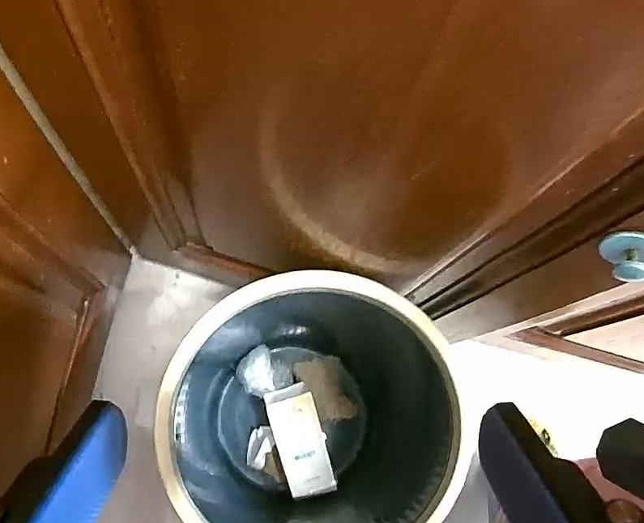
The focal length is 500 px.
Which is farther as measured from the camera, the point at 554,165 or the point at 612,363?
the point at 612,363

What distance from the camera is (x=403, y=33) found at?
0.490 feet

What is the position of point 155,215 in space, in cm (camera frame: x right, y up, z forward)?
(-13.7, 3.8, 39.6)

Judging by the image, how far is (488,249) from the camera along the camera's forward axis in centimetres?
28.8

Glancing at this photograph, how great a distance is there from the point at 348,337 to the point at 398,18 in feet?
1.227

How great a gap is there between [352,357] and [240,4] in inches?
16.46

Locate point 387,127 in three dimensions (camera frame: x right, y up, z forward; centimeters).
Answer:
(2.8, 5.6, 20.5)

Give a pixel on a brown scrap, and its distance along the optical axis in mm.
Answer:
(328, 388), 539 mm

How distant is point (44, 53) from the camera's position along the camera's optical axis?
0.650 ft

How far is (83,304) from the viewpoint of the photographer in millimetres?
433

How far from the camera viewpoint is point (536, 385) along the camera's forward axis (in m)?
0.587

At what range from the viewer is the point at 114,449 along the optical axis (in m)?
0.103

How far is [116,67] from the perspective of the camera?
0.204 m

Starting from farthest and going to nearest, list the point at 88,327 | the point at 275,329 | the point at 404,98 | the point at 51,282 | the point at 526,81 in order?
the point at 275,329 → the point at 88,327 → the point at 51,282 → the point at 404,98 → the point at 526,81

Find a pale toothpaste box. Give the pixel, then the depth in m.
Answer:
(300, 444), 0.507 m

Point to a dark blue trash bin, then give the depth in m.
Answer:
(405, 400), 0.456 m

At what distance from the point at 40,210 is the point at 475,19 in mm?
292

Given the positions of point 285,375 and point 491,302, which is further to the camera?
point 285,375

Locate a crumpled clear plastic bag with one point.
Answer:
(261,372)

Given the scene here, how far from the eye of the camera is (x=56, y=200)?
32.1cm

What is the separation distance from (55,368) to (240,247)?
20.0cm
